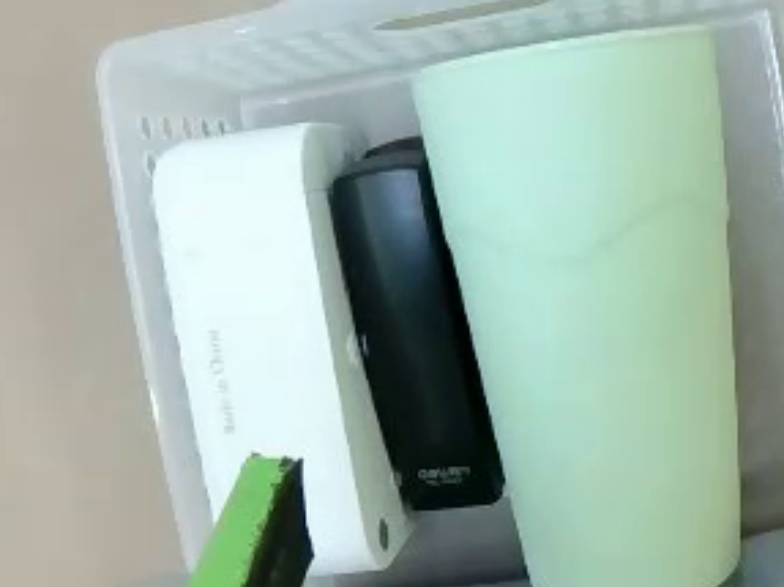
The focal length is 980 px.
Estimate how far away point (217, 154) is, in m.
0.249
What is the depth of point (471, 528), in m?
0.312
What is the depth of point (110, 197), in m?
0.313
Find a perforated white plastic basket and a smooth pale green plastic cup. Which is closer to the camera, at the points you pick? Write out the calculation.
Perforated white plastic basket: pixel (334, 53), depth ≈ 28.7 cm
Smooth pale green plastic cup: pixel (577, 162), depth ≈ 23.0 cm
Depths: 23.0 < 28.7
Closer to the camera: smooth pale green plastic cup
